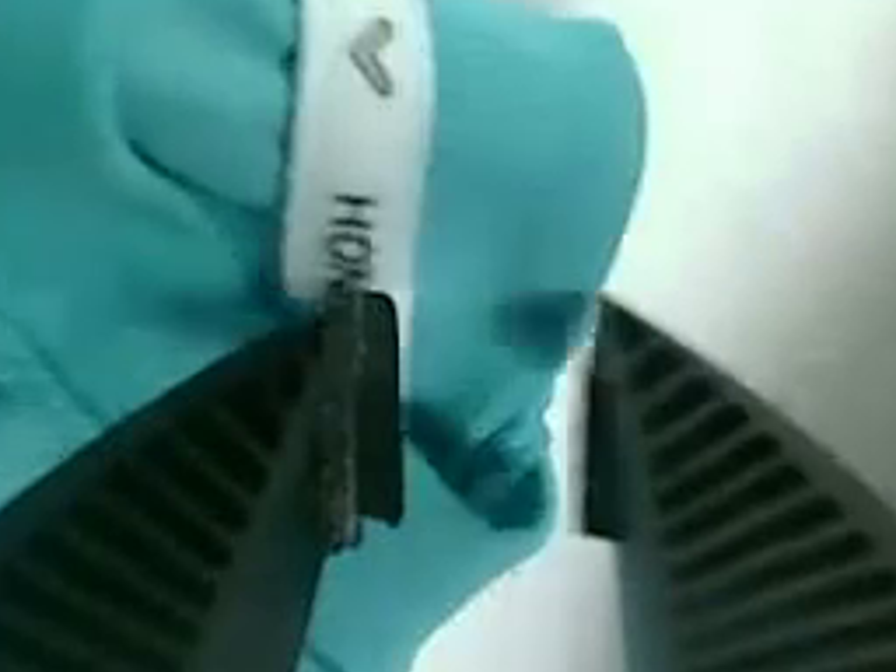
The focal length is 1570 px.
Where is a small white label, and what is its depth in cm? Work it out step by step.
Location: (365, 78)
Opposite edges: (292, 146), (428, 146)
Size in pixels = 428 - 292 = 136 px
True size ≈ 1.1 cm
Depth = focal length × true size / size in pixels = 1570 × 1.1 / 136 = 12.7 cm
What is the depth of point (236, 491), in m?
0.106
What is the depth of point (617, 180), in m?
0.128
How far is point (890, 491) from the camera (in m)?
0.144
